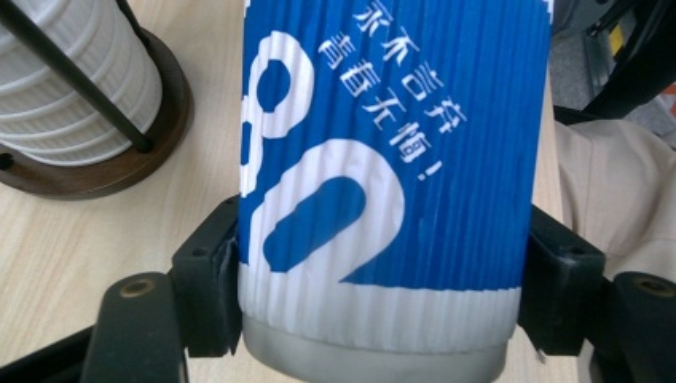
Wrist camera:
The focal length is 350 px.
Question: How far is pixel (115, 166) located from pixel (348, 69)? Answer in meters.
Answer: That's roughly 0.167m.

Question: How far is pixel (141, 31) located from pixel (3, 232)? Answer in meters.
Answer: That's roughly 0.122m.

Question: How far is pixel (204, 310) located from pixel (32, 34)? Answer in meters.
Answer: That's roughly 0.097m.

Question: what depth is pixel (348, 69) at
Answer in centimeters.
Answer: 5.2cm, roughly.

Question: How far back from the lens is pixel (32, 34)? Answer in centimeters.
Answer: The camera is 10.0cm from pixel (32, 34).

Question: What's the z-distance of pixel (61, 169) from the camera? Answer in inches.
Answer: It's about 6.7in away.

